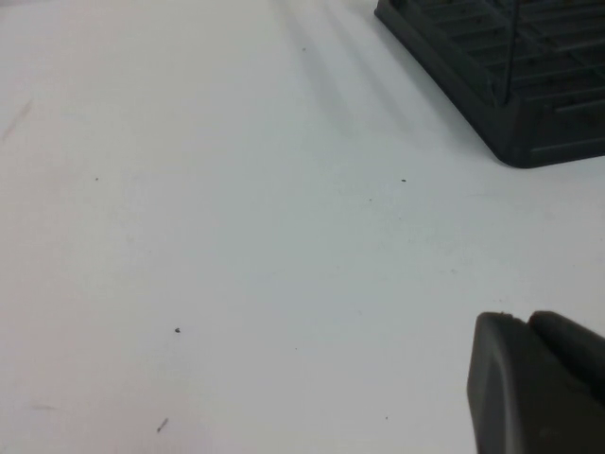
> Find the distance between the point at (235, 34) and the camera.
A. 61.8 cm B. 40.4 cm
A
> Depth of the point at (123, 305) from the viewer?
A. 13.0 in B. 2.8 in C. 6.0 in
A
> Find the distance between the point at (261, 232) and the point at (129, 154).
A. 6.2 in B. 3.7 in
A
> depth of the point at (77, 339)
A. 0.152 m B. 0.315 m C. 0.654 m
B
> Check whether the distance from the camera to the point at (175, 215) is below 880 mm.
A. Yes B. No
A
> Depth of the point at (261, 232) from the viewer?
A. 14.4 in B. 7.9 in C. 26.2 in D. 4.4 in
A
